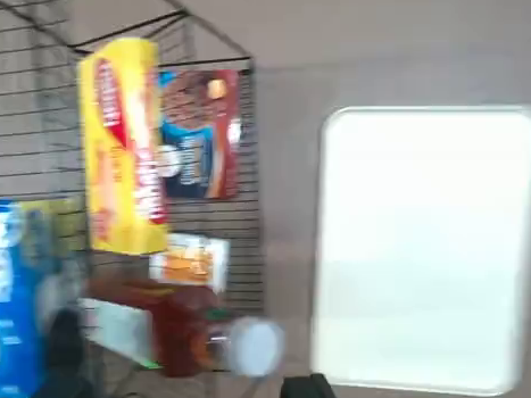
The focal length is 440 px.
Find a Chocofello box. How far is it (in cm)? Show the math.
Position in the image: (201, 116)
Edge pixels: (199, 197), (200, 70)
Size in pixels = √((200 − 199)² + (197 − 70)²) = 127 px
Actual size ≈ 15.5 cm
Distance from the camera = focal length × actual size / size in pixels = 440 × 15.5 / 127 = 53.7 cm
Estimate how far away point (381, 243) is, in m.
0.593
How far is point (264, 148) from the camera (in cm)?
60.0
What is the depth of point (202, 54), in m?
0.594
